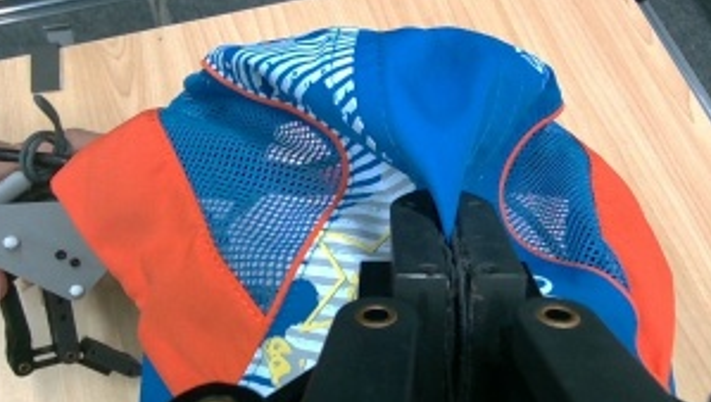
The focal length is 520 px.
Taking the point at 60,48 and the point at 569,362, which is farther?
the point at 60,48

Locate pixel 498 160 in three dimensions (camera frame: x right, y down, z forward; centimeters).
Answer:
(4.0, -1.1, 14.3)

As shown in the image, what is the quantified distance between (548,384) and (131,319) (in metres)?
0.35

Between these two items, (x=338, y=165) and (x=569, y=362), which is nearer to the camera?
(x=569, y=362)

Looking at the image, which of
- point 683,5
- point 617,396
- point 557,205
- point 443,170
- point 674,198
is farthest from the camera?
point 683,5

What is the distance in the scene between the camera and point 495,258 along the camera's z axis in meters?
0.08

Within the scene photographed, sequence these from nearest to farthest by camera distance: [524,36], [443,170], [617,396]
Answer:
[617,396] → [443,170] → [524,36]

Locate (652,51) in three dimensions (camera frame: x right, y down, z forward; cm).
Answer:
(27.9, -14.1, 46.3)

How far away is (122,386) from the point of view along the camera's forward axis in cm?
34.3

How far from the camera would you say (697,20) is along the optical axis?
1259mm

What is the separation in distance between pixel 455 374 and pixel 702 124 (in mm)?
467

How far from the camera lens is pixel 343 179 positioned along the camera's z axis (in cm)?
14.4

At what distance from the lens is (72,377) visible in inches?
13.58

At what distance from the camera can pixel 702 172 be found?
0.42 metres

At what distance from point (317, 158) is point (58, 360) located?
0.24 metres

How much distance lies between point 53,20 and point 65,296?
1186 millimetres

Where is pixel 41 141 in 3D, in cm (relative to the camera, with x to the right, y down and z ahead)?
(-15.3, -2.9, 26.4)

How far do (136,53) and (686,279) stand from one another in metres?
0.47

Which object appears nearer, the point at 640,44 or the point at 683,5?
the point at 640,44

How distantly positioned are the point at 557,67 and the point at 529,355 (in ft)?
1.44

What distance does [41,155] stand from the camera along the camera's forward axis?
265mm

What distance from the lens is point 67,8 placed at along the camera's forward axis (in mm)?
1209

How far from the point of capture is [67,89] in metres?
0.42
